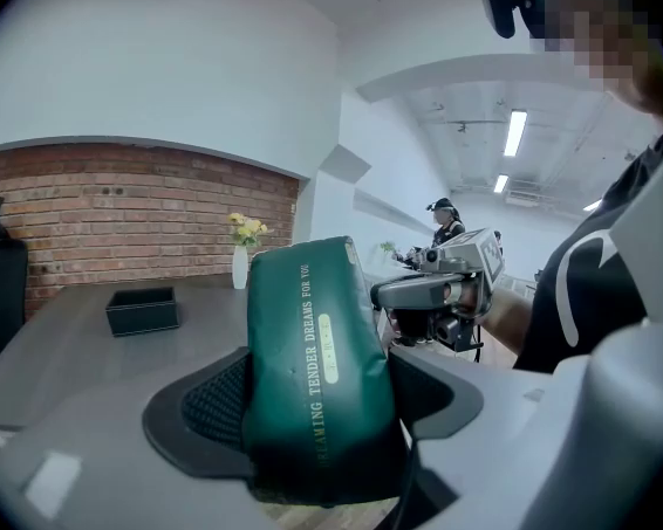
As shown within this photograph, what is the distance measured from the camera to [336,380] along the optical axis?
71 millimetres

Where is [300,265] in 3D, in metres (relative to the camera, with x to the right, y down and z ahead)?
(-0.019, 0.000, 0.105)

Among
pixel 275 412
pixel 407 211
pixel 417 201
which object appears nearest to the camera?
pixel 275 412

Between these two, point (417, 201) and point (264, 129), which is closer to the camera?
point (264, 129)

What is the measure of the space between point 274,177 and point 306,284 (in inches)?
46.16

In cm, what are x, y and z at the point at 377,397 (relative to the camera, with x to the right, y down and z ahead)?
(2.2, 6.0, 6.8)

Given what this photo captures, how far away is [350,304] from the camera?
0.093 meters

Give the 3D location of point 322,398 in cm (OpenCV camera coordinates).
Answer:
(-0.3, 6.0, 6.8)

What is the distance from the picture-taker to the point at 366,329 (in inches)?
3.34

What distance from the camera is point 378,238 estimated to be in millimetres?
2189

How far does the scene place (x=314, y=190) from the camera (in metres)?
1.090

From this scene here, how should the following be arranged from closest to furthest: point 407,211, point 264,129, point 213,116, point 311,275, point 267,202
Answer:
point 311,275 < point 213,116 < point 264,129 < point 267,202 < point 407,211

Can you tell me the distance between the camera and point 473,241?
0.195 m

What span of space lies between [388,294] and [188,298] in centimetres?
75.8

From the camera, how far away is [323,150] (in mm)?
998

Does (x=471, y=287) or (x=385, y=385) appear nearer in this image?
(x=385, y=385)

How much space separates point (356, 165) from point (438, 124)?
2258 mm

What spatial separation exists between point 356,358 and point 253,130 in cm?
109.9

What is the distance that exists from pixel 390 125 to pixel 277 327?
2337 millimetres

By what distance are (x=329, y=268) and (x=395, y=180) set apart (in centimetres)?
218.0

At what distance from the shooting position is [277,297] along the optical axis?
0.313ft

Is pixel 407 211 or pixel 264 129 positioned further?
pixel 407 211

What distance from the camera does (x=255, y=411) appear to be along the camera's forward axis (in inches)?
2.59
